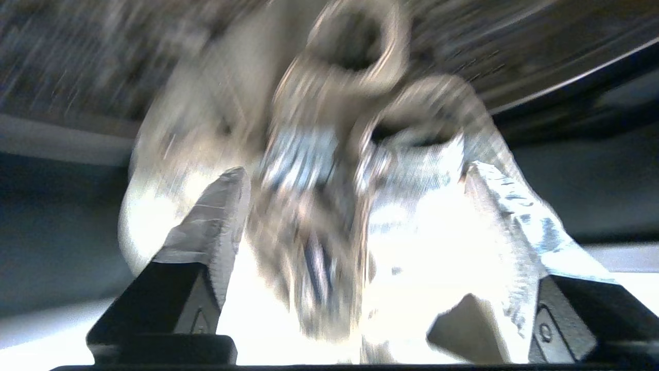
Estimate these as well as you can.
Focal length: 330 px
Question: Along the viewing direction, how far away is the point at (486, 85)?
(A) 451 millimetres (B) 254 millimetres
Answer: (B) 254 millimetres

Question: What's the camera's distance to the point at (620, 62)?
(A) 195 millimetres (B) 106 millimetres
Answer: (A) 195 millimetres

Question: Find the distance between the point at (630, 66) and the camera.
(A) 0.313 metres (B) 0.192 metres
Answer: (B) 0.192 metres

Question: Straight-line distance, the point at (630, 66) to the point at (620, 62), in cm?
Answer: 0.6 centimetres

